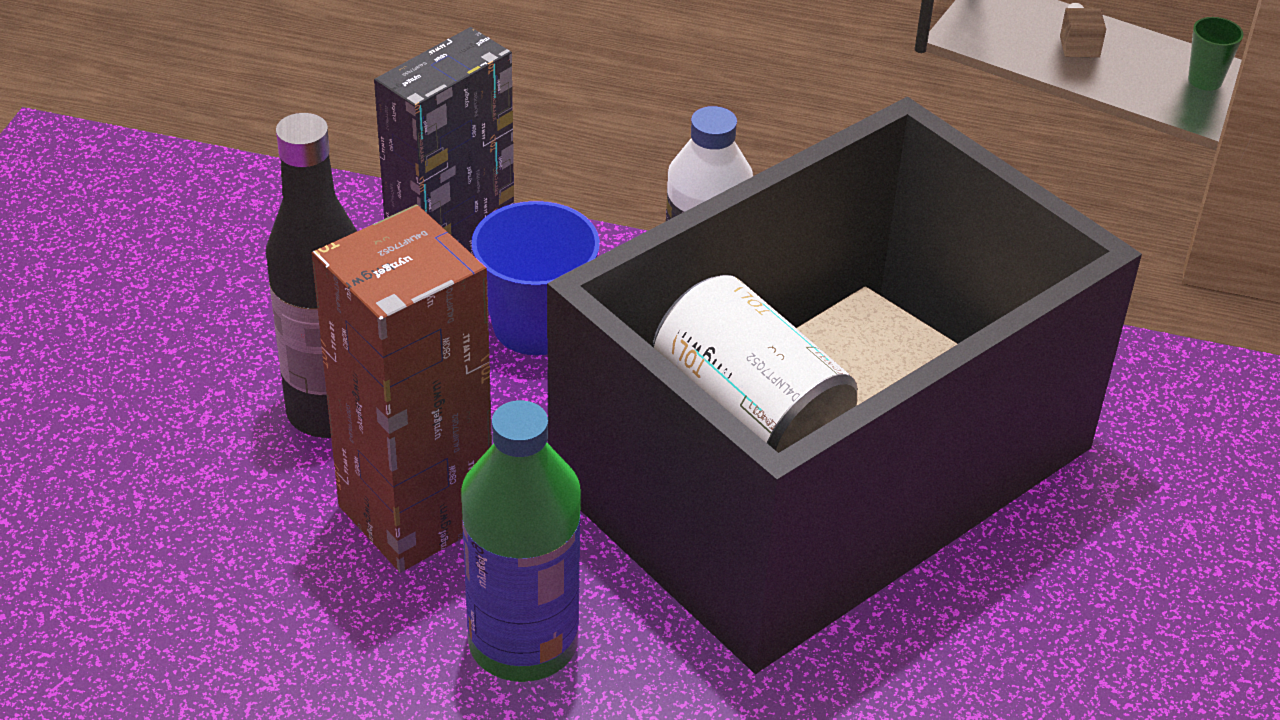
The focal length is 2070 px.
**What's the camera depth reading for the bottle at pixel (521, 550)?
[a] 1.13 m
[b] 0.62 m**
a

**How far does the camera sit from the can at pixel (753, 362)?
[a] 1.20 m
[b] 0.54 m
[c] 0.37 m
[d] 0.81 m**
a

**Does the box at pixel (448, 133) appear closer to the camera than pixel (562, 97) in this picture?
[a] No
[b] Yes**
b

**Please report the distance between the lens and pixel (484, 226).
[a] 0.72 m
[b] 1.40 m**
b

